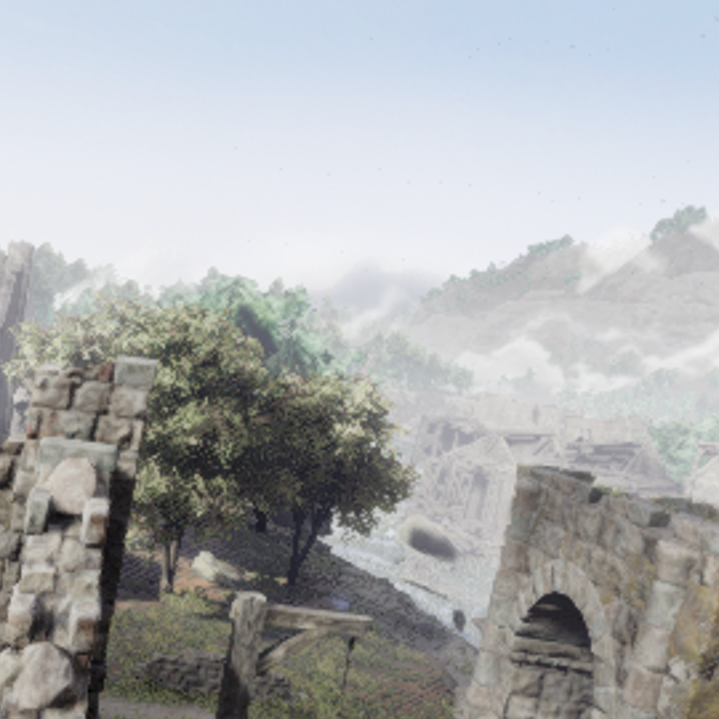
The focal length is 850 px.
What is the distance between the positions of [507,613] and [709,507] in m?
4.40

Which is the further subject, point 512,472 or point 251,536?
point 512,472

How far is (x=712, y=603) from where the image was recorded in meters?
12.4

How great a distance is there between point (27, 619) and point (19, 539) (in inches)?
90.7

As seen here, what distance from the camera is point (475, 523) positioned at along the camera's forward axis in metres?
82.1

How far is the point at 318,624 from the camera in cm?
911

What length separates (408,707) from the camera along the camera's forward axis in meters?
20.1

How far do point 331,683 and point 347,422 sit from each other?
12253 millimetres

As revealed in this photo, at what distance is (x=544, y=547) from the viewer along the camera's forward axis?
17.7m

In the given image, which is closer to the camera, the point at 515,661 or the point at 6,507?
the point at 6,507

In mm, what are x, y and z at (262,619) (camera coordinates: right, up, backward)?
(-1045, -2819, -8885)

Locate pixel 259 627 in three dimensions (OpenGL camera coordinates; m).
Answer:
(-1.07, -2.91, -8.87)

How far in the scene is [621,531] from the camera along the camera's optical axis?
49.4ft

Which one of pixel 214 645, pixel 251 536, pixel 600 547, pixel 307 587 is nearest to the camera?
pixel 600 547

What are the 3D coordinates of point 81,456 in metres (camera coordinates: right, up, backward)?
(-2.88, -1.01, -8.42)

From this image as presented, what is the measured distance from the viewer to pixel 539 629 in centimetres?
1775

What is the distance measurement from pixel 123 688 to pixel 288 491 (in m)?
9.13

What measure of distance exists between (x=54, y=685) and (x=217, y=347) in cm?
1566

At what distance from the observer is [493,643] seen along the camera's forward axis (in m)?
18.4

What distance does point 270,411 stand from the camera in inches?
886

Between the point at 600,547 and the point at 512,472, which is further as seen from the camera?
the point at 512,472

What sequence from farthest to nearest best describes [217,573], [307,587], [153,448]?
[307,587], [217,573], [153,448]

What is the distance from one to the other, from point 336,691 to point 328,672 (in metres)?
2.63
